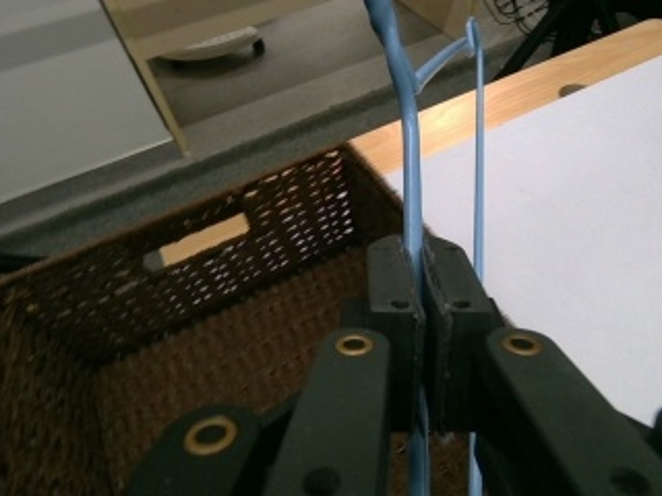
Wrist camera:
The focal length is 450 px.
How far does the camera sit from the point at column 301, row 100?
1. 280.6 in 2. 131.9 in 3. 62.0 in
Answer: 3
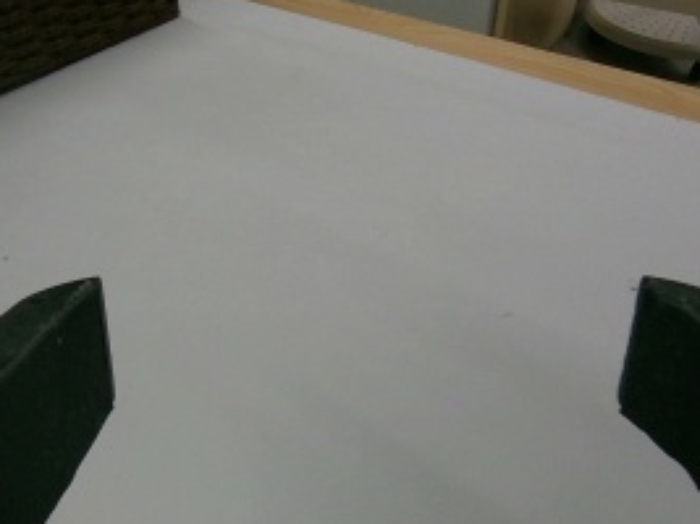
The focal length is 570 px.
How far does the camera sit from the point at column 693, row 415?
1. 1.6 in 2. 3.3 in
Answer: 2
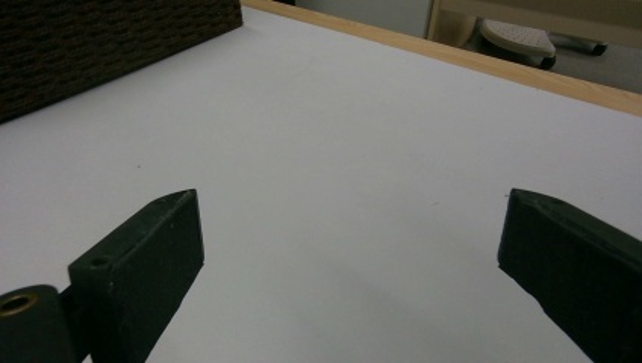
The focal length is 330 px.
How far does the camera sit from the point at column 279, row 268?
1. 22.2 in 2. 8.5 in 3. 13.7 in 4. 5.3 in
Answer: 2
